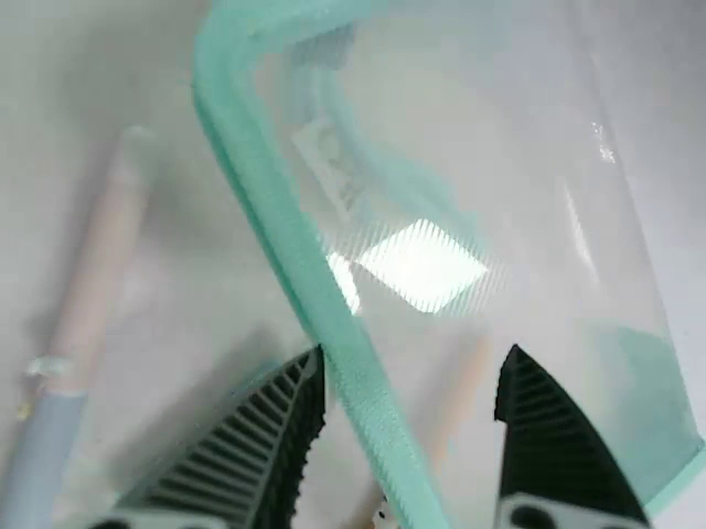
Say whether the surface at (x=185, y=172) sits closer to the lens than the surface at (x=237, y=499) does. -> No
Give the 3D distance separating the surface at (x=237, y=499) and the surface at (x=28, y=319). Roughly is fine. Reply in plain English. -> That's roughly 9cm.
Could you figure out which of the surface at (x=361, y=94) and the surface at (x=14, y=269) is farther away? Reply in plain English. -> The surface at (x=361, y=94) is the farther one.
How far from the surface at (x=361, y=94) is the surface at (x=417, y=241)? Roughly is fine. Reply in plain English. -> Around 5cm.
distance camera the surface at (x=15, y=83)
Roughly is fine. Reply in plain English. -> Close to 13cm.
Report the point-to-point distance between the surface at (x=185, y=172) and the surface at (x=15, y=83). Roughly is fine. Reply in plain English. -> ~5cm
